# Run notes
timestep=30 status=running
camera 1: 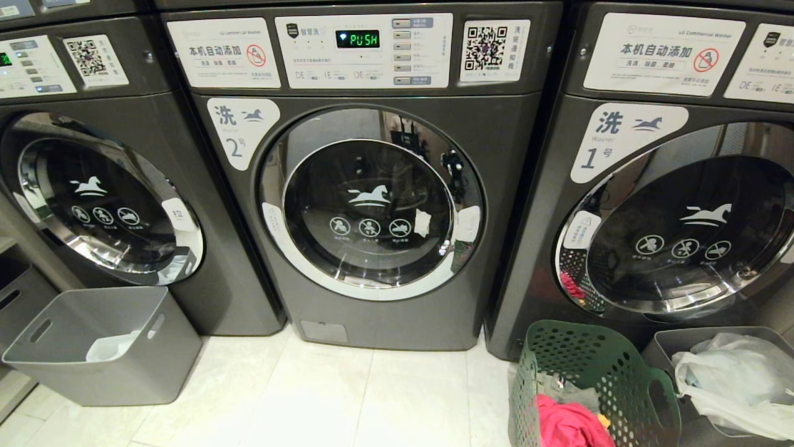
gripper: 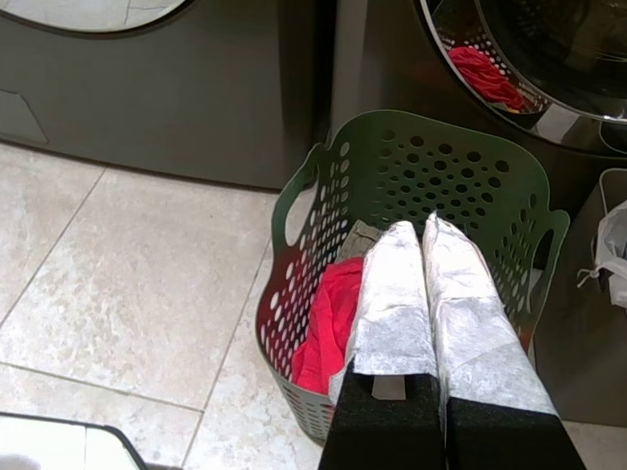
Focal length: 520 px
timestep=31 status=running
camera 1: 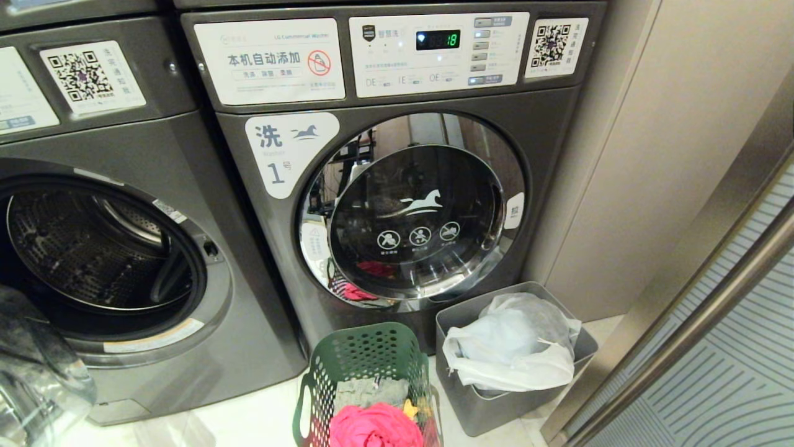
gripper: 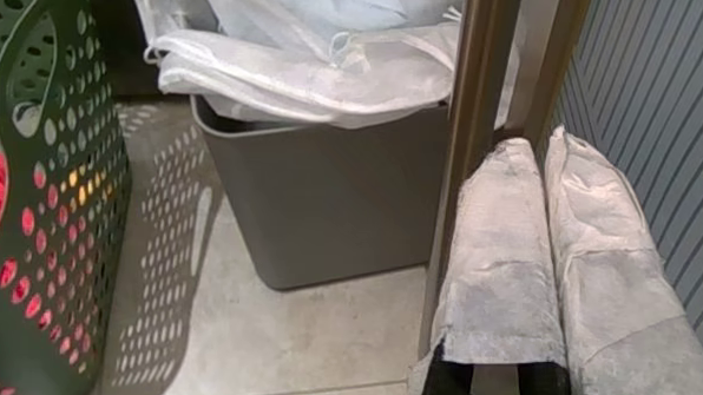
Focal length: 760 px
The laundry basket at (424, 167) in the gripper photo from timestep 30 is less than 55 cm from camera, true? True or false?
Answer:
false
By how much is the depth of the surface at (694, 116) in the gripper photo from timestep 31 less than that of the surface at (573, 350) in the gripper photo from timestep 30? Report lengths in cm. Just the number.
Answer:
33.4
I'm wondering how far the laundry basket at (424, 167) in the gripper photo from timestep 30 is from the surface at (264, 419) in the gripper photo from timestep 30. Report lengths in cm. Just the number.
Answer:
41.8
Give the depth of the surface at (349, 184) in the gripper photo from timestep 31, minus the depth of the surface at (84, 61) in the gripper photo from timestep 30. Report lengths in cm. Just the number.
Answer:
-14.2
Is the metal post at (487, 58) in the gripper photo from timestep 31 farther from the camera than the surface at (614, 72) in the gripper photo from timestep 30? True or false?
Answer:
false
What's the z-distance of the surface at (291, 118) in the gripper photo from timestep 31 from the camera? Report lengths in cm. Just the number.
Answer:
55.6
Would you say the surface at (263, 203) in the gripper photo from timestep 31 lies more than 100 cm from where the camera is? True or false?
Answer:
false
